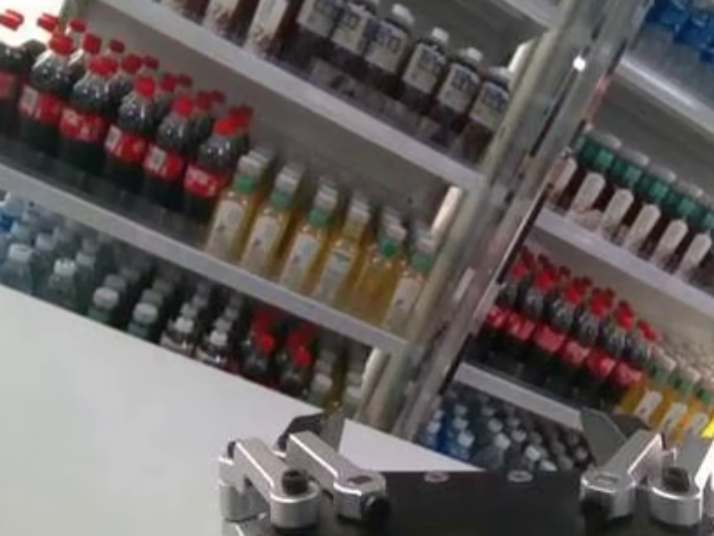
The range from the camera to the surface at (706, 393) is 1233 mm.
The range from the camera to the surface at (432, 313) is 1087 mm.
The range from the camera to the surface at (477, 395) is 1392 mm.
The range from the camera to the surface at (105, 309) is 1112 mm.
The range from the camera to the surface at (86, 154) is 1069 mm.
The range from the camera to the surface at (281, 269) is 1134 mm.
